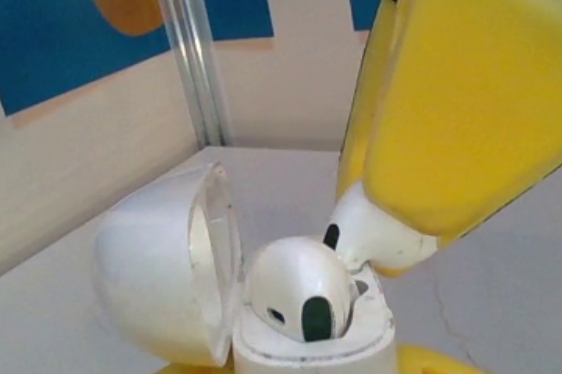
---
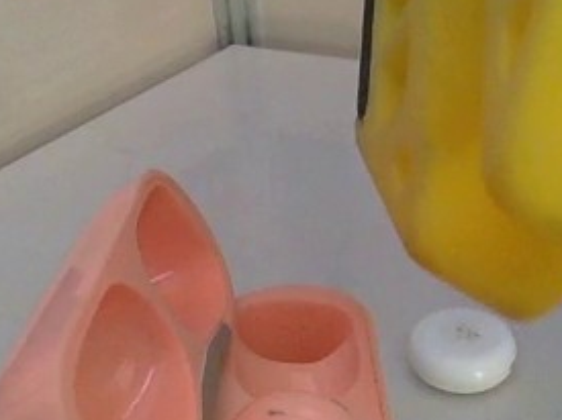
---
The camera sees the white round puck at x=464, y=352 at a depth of 0.37 meters.
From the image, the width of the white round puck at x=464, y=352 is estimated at 0.05 meters.
